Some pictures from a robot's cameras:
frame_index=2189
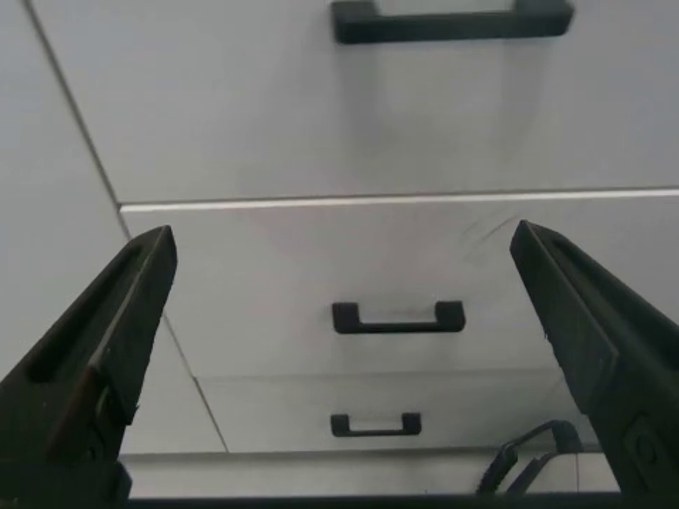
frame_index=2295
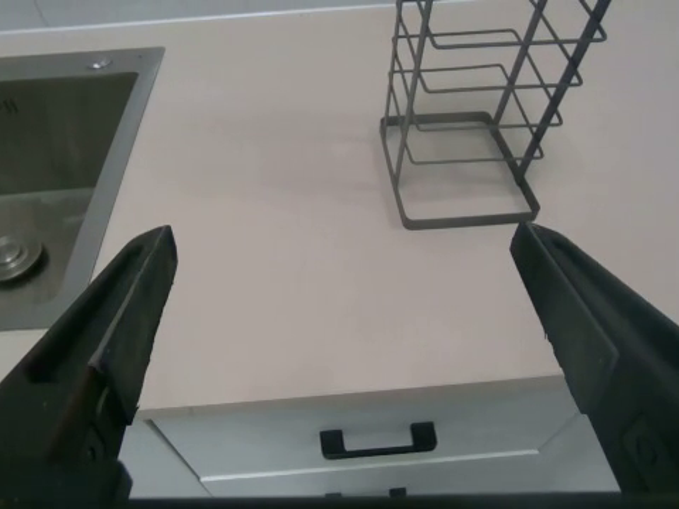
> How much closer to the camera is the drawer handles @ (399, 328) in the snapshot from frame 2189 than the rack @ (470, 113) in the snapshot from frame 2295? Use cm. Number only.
15.2
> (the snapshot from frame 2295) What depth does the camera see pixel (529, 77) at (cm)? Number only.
59.9
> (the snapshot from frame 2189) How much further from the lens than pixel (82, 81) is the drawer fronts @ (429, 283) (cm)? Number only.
14.2
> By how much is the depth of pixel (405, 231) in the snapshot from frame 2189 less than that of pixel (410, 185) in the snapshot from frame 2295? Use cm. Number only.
13.1
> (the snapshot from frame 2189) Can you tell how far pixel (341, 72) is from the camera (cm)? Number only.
23.8
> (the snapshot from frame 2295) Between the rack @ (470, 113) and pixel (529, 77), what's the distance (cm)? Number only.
13.1
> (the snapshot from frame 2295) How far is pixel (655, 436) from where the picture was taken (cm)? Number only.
8.1
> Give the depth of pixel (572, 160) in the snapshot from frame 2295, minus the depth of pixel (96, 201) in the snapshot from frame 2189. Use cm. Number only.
19.8
